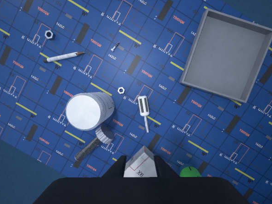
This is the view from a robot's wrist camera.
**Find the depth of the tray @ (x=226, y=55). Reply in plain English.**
The tray @ (x=226, y=55) is at a depth of 34.1 cm.

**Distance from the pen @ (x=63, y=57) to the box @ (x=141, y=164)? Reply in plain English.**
The direct distance between the box @ (x=141, y=164) and the pen @ (x=63, y=57) works out to 33.6 cm.

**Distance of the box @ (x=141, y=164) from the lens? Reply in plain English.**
In this image, the depth of the box @ (x=141, y=164) is roughly 34.0 cm.

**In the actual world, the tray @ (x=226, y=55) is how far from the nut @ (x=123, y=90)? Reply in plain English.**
The segment joining the tray @ (x=226, y=55) and the nut @ (x=123, y=90) has a length of 27.4 cm.

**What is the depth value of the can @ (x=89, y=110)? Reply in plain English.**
The distance between the lens and the can @ (x=89, y=110) is 26.5 cm.

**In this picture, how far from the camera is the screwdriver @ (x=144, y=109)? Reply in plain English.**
The screwdriver @ (x=144, y=109) is at a depth of 34.4 cm.

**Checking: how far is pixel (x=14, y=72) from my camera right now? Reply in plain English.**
The image puts pixel (x=14, y=72) at a depth of 38.1 cm.

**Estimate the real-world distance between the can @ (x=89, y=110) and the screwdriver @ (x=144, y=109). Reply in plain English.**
The 3D distance between the can @ (x=89, y=110) and the screwdriver @ (x=144, y=109) comes to 13.5 cm.

